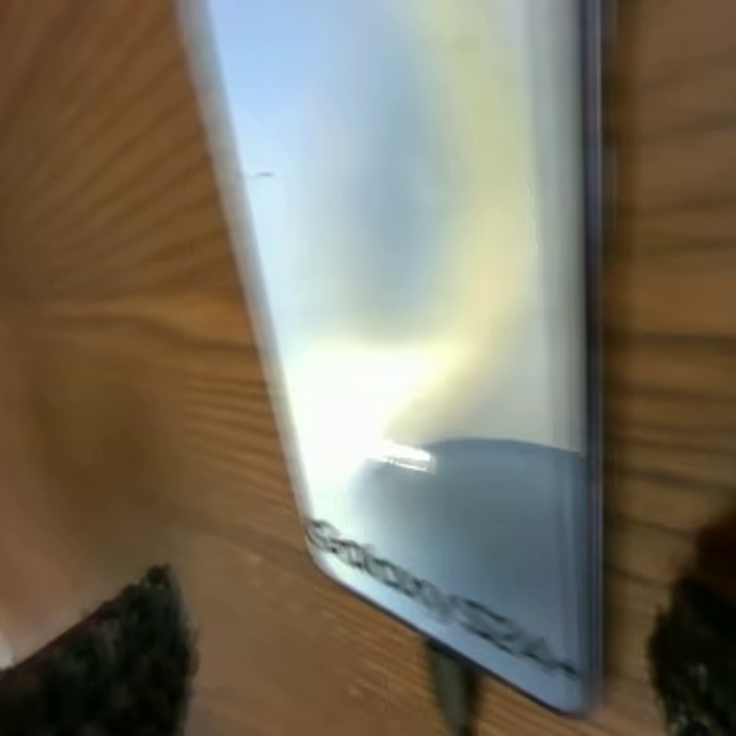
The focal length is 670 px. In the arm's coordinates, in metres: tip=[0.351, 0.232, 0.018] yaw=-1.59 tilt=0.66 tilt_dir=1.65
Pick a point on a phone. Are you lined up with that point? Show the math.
Phone: at (401, 111)
Where the gripper would land, going straight down: (515, 530)
Error right in the image ~ -0.023 m
Error up in the image ~ 0.063 m
Image right, in the arm's axes = (cos(yaw), sin(yaw)) = (cos(-1.59), sin(-1.59)) = (-0.019, -1.000)
Image up, in the arm's axes = (-sin(yaw), cos(yaw)) = (1.000, -0.019)
Move = error right * image right + error up * image up = -0.023 * (-0.019, -1.000) + 0.063 * (1.000, -0.019) = (0.063, 0.022) m
Target = tip + move = (0.351, 0.232) + (0.063, 0.022) = (0.414, 0.254) m
Distance to move = sqrt(0.063**2 + 0.022**2) = 0.067 m
Lined up (within 0.02 m)? 0.067 >= 0.02, so no
